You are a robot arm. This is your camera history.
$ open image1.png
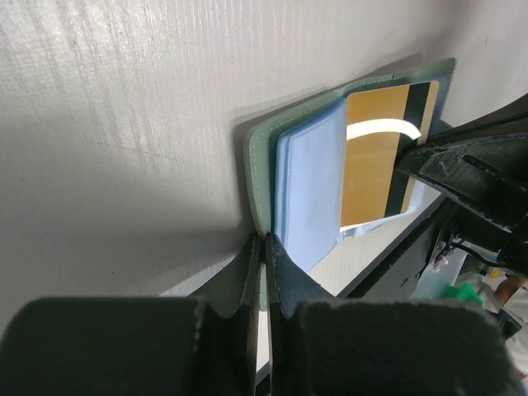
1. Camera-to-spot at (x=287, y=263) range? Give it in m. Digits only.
0.104
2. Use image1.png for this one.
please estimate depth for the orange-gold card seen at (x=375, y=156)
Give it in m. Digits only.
0.180
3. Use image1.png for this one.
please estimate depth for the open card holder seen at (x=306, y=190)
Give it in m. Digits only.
0.147
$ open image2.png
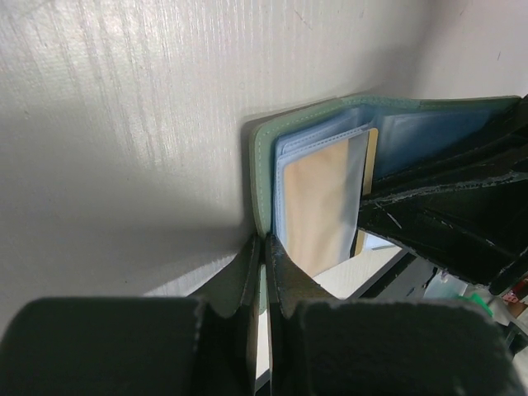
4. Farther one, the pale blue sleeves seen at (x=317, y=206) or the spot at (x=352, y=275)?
spot at (x=352, y=275)
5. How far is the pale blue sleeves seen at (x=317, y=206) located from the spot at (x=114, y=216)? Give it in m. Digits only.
0.094
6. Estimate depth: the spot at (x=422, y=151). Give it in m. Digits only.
0.174
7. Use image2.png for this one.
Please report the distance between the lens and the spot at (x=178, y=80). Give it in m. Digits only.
0.095
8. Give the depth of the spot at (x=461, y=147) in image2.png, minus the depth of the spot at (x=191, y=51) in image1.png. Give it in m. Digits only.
0.072
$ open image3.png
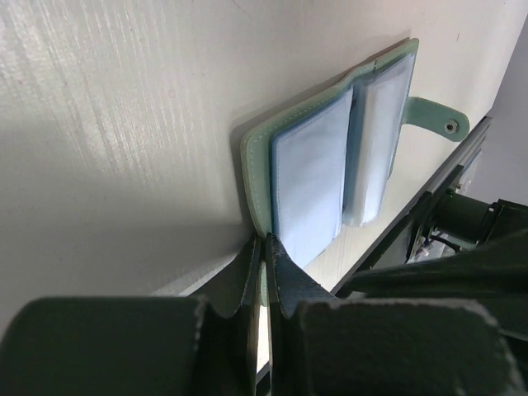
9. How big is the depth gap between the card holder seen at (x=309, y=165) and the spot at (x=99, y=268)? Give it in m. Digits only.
0.059
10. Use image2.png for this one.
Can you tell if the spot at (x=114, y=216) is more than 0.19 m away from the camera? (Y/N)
N
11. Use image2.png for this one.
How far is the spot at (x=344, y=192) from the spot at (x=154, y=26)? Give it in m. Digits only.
0.116
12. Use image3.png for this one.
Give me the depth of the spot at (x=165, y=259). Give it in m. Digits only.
0.110
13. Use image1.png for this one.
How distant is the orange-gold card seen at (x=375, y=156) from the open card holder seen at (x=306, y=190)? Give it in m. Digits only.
0.057
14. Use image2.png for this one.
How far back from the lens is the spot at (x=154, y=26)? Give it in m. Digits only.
0.084
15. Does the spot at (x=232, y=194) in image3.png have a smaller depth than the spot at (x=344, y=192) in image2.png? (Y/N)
Y
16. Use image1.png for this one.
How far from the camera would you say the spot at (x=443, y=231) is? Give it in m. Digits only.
0.427
